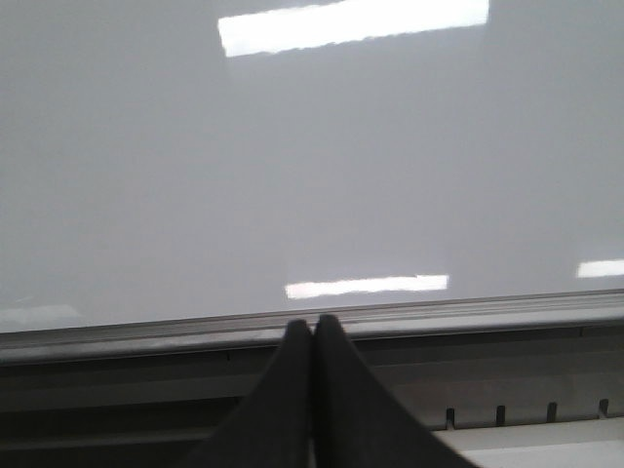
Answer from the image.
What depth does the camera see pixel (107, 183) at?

33 centimetres.

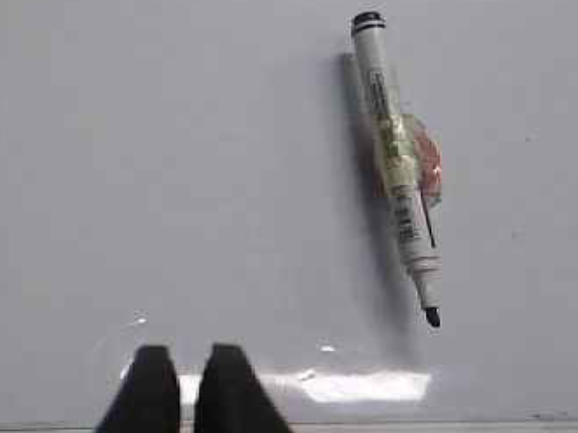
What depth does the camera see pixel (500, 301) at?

38 centimetres.

